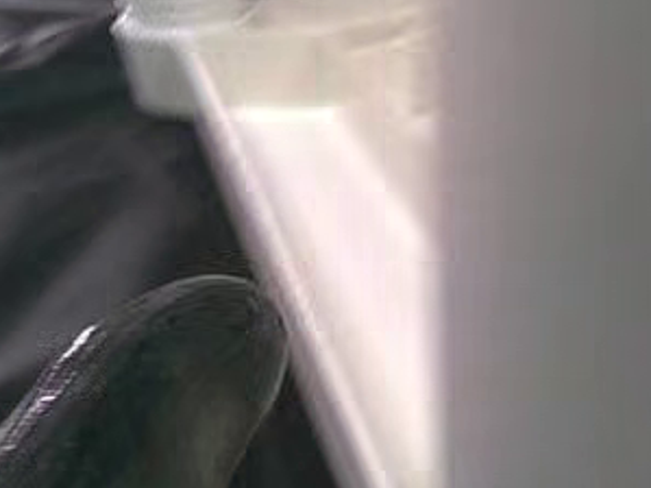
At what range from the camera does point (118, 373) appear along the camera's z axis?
7.2 cm

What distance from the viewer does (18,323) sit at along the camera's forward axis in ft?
0.846

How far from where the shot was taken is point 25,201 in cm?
31.0

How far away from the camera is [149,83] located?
1.218ft

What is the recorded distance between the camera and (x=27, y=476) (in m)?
0.067

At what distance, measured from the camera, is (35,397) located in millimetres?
97
